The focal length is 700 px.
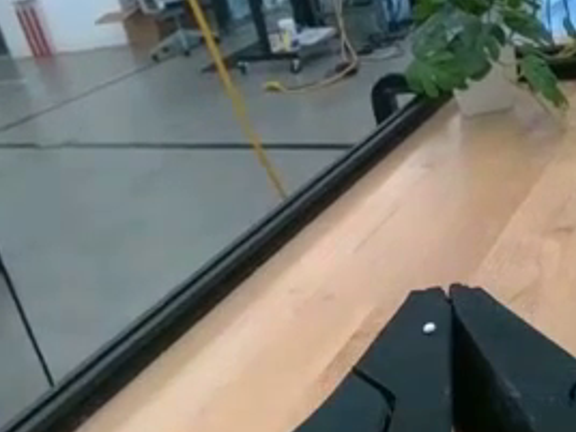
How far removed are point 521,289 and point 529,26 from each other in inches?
12.89

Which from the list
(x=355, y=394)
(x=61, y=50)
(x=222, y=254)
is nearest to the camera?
(x=355, y=394)

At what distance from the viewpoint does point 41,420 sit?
39.0cm

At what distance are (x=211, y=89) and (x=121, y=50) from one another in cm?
155.9

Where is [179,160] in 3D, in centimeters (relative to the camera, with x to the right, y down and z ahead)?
(-49.4, -26.6, 333.5)

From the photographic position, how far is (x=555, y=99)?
582mm

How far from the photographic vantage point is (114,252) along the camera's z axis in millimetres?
2578

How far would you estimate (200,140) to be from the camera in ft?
11.226

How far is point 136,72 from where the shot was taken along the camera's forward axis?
201.25 inches

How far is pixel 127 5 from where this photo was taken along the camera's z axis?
5.348m

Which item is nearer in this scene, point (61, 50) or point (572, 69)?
point (572, 69)

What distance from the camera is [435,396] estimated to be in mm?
69

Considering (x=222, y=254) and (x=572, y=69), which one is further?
(x=572, y=69)

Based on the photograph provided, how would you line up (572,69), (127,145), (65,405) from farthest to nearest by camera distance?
1. (127,145)
2. (572,69)
3. (65,405)

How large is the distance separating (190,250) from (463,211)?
6.489 feet

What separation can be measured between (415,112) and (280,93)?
10.630 feet

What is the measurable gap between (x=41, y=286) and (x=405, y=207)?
2.165 m

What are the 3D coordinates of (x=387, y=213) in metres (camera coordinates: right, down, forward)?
(0.078, -0.002, 0.531)

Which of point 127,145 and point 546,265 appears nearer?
point 546,265

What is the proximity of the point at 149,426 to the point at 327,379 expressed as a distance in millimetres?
97

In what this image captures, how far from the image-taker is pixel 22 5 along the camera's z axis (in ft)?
17.650

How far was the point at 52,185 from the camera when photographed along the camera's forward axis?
347.8cm

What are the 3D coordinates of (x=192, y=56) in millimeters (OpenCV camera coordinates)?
(-682, -1168, 5162)
